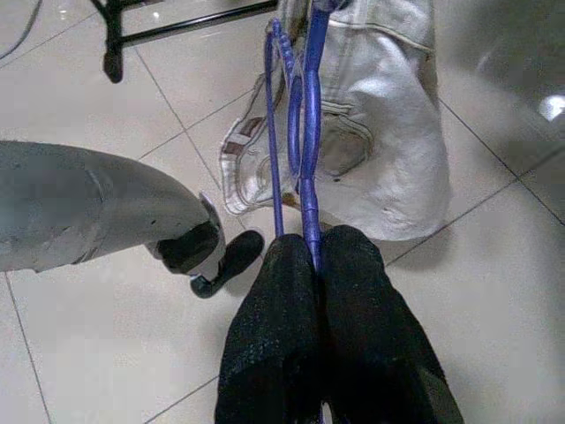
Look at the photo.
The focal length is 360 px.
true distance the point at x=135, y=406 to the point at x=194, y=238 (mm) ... 511
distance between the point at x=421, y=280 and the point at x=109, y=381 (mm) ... 704
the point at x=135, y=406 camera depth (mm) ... 740
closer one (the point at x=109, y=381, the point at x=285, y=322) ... point at x=285, y=322
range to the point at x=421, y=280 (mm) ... 743
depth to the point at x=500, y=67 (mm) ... 896
